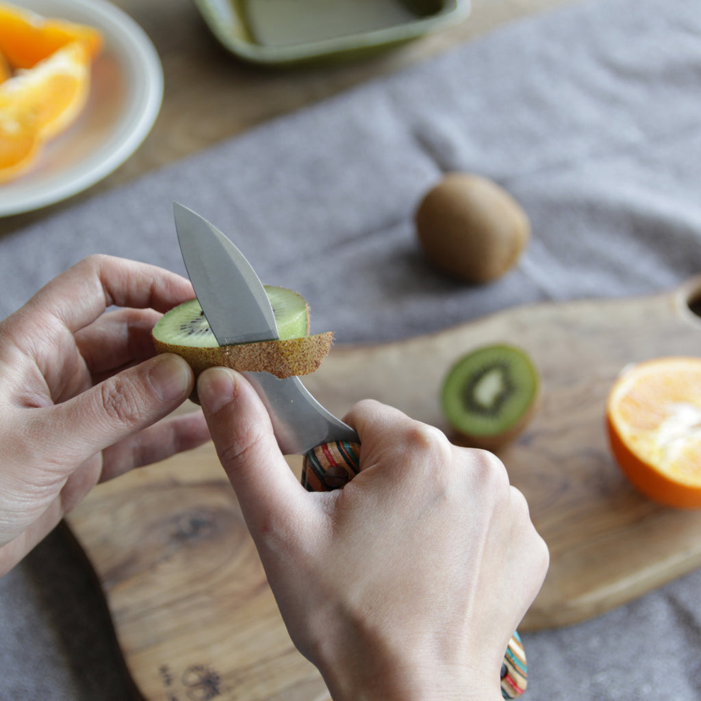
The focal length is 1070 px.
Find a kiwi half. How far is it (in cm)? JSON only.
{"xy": [250, 355], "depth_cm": 33.1}
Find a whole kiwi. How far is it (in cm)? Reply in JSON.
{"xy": [471, 227], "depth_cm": 49.9}
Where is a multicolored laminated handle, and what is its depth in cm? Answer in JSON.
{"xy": [343, 470], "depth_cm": 35.2}
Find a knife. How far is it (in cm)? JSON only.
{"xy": [285, 396], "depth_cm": 34.4}
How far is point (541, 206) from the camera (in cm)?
56.6
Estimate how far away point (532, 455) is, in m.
0.458
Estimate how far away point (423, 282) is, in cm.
53.5
